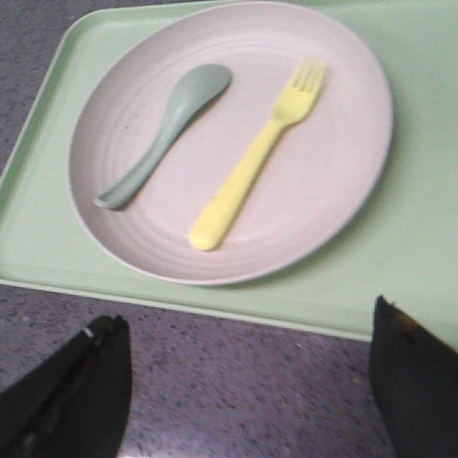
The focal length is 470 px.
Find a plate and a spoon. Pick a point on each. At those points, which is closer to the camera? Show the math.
Plate: at (322, 171), depth ≈ 31.4 cm
Spoon: at (205, 81), depth ≈ 36.1 cm
Compare the depths: 31.4 < 36.1
Closer to the camera: plate
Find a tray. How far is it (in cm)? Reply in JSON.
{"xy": [447, 238], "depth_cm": 27.4}
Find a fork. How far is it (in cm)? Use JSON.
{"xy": [296, 100], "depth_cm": 34.3}
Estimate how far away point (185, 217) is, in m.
0.326
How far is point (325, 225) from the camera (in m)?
0.284
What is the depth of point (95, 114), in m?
0.367
